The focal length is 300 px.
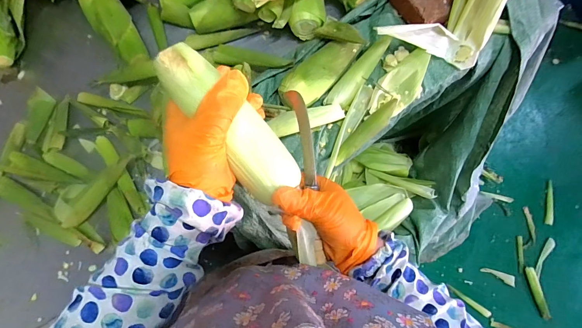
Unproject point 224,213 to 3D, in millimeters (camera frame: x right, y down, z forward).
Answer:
(-66, 49, 301)

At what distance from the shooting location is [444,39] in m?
0.567

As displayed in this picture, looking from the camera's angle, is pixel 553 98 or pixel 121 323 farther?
pixel 553 98

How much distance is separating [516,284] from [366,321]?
1276mm

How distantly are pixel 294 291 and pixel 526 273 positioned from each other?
1.316 meters

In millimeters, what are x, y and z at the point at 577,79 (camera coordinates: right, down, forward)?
(1148, -340, 1222)

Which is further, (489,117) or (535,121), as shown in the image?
(535,121)

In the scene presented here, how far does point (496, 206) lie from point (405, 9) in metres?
0.992

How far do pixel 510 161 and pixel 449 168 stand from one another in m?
0.671

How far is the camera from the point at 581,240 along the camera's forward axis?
1131 millimetres

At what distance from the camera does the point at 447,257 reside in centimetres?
123.6

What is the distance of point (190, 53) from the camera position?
295 mm

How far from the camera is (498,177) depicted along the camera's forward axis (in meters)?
1.237

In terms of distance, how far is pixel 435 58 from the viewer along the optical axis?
1.906 feet

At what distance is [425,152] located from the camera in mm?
833

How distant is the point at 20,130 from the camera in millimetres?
613

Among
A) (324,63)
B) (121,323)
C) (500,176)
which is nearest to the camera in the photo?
(121,323)

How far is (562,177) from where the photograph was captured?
1.183 m

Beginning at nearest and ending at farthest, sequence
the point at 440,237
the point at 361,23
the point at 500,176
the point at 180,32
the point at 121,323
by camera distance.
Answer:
1. the point at 121,323
2. the point at 361,23
3. the point at 180,32
4. the point at 440,237
5. the point at 500,176

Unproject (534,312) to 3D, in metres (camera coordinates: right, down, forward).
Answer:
(0.919, 0.559, 1.148)

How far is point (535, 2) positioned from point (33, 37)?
100.3 cm

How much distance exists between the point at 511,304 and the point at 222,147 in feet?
4.567
